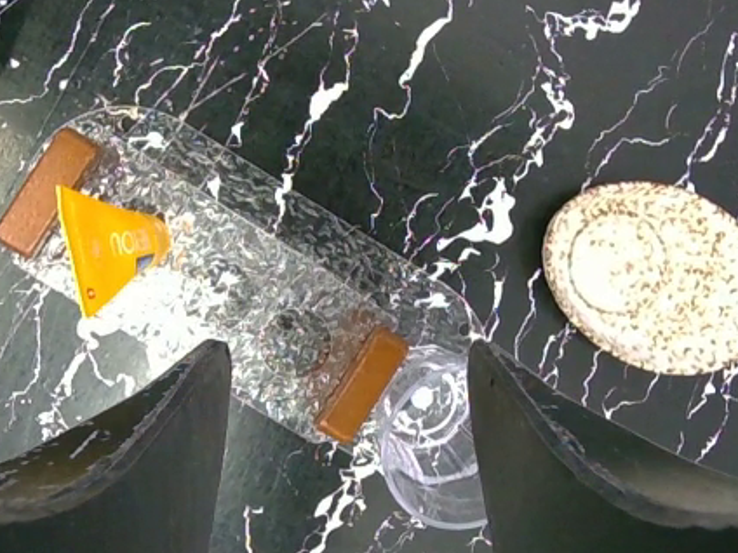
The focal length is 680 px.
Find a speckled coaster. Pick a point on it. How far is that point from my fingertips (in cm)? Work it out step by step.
Where the fingertips would meet: pixel (352, 360), depth ≈ 14.9 cm
Speckled coaster: pixel (653, 272), depth ≈ 43.7 cm
Ahead = object depth - fingertip depth = 43.7 - 14.9 = 28.8 cm
Right of the fingertips ≈ 19.0 cm
Down from the fingertips ≈ -1.9 cm
Total distance = √(ahead² + right² + down²) = √(28.8² + 19.0² + (-1.9)²) = 34.6 cm
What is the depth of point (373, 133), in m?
0.403
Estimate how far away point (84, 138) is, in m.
0.302
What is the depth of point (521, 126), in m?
0.418
